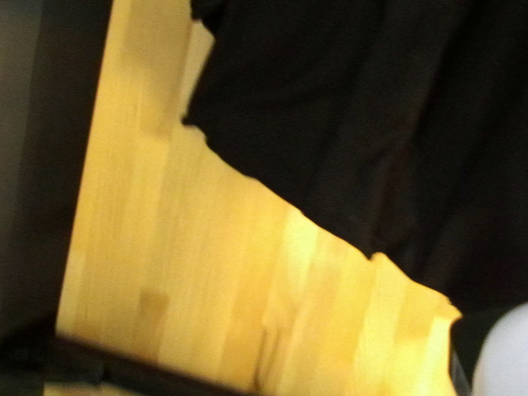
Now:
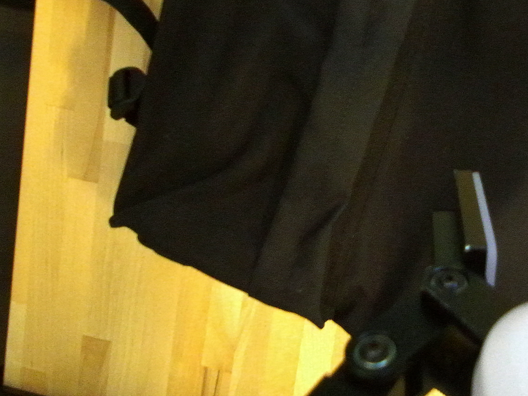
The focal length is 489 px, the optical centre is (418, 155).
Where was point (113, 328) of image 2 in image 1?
[174, 282]
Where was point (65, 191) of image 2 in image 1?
[136, 140]
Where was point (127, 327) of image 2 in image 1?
[189, 282]
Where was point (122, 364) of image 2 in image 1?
[180, 319]
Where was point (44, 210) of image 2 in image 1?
[112, 158]
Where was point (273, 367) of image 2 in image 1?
[335, 332]
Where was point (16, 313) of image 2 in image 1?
[74, 261]
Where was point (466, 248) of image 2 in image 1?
on the gripper
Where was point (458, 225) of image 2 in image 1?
on the gripper
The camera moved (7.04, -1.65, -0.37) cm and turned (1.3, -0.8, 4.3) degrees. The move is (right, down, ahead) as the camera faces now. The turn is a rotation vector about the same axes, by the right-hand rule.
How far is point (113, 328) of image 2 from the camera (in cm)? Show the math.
In image 1: (174, 282)
Lens distortion: small
Without the rotation = (174, 282) rotated by (-1.3, 0.8, -4.3) degrees = (191, 311)
Disparity in x = 191 − 113 = 78 px
Pixels from centre = 191 − 418 = -227 px
Depth = (focal length × move right − pixels from centre × move ahead) / disparity = (489 × 7.04 − (-227) × (-0.37)) / 78 = (3442.56 − 83.99) / 78 = 3358.57 / 78 = 43.1 cm
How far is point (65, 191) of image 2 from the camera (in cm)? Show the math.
In image 1: (136, 140)
Lens distortion: small
Without the rotation = (136, 140) rotated by (-1.3, 0.8, -4.3) degrees = (145, 172)
Disparity in x = 145 − 65 = 80 px
Pixels from centre = 145 − 418 = -273 px
Depth = (focal length × move right − pixels from centre × move ahead) / disparity = (489 × 7.04 − (-273) × (-0.37)) / 80 = (3442.56 − 101.01) / 80 = 3341.55 / 80 = 41.8 cm
